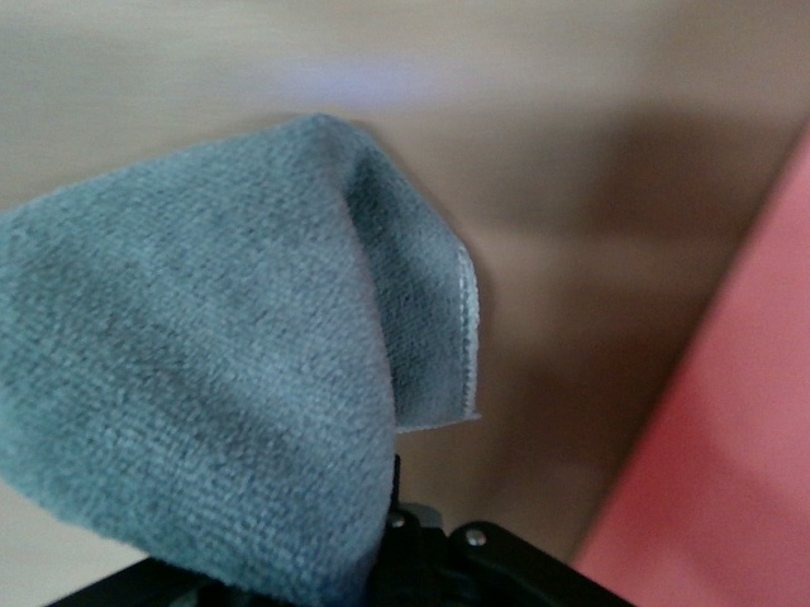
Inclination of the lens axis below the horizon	63°
